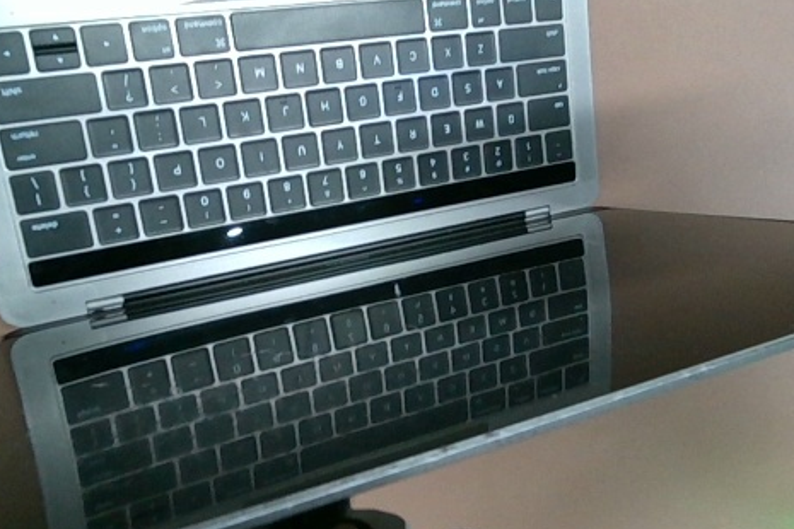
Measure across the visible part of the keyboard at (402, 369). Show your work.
Actual span ≈ 13.6 cm
Edge pixels: (74, 455), (588, 322)
Apparent span = sqrt((588 - 74)^2 + (455 - 322)^2) = 531 px
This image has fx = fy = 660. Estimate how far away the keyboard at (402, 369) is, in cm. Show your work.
Depth = focal length * actual span / apparent span = 660 * 13.6 / 531 = 16.9 cm
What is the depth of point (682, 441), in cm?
43.7
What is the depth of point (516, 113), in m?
0.349
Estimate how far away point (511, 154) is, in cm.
35.2
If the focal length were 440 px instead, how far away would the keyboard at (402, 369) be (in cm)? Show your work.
Depth = focal length * actual span / apparent span = 440 * 13.6 / 531 = 11.3 cm
